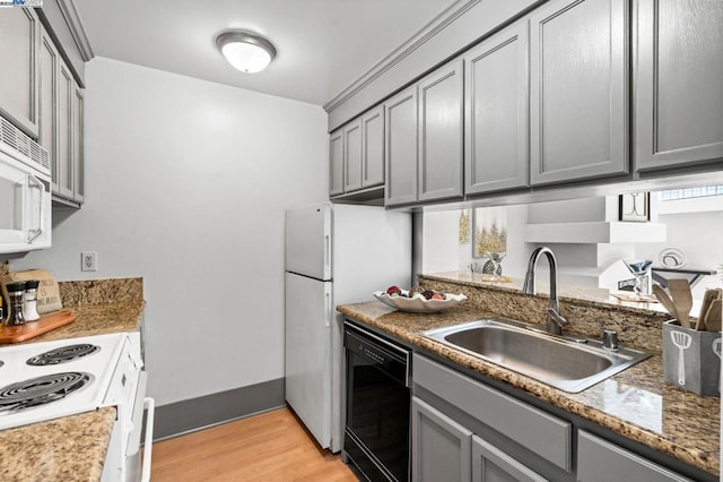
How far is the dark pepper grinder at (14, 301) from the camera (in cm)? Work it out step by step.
Edge pixels: (15, 281), (15, 325)
Physical size ≈ 19.4 cm
Size in the image = 325 − 281 = 44 px
Focal length ≈ 340 px
Depth = focal length × physical size ÷ size in the image = 340 × 19.4 ÷ 44 = 149.9 cm
